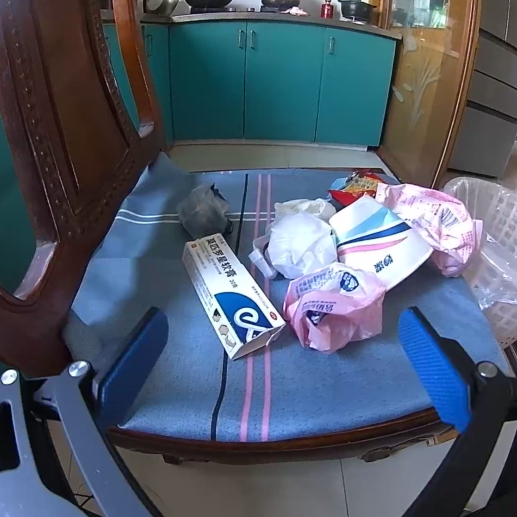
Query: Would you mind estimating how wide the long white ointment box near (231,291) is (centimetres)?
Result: Just about 5.3 centimetres.
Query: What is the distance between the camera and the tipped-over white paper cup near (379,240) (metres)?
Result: I'd say 0.252 metres.
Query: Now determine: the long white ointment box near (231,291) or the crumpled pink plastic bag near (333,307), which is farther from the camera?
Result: The long white ointment box, it's more distant.
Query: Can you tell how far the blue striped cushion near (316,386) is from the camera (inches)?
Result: About 7.6 inches from the camera.
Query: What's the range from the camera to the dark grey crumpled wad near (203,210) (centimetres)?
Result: The depth is 31.1 centimetres.
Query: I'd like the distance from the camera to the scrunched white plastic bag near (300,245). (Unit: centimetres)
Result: Somewhere near 24.5 centimetres.
